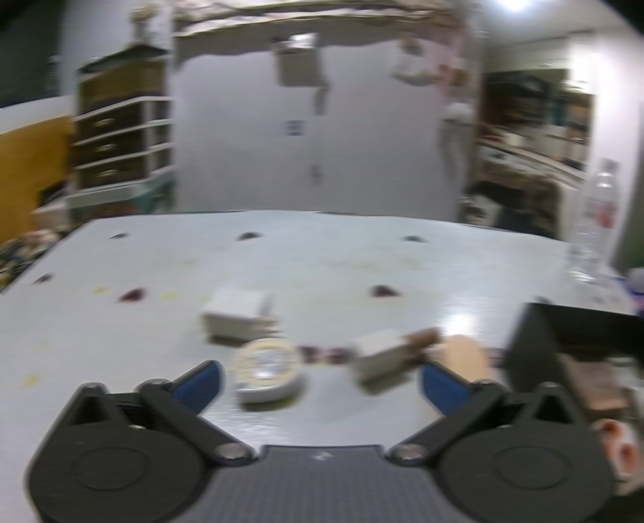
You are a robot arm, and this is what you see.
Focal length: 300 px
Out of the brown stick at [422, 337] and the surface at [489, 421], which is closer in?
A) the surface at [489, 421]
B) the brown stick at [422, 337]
A)

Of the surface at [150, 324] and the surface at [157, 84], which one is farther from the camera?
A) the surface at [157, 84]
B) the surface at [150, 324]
A)

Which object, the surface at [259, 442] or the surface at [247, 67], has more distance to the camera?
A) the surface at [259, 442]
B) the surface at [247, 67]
B)

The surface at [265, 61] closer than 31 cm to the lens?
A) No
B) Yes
A)

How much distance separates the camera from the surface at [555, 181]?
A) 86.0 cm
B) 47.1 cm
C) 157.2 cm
A)

